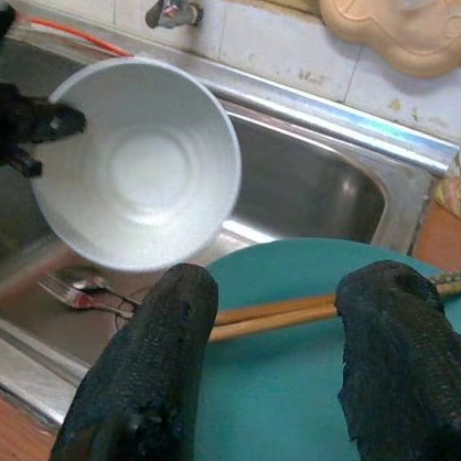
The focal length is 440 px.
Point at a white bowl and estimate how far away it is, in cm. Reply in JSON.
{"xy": [137, 191], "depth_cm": 41.5}
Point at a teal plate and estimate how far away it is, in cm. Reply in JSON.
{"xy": [271, 443], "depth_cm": 18.6}
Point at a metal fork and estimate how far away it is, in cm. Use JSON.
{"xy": [78, 300], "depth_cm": 47.6}
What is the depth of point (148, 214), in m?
0.41
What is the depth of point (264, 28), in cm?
56.7
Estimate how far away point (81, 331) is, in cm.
44.9
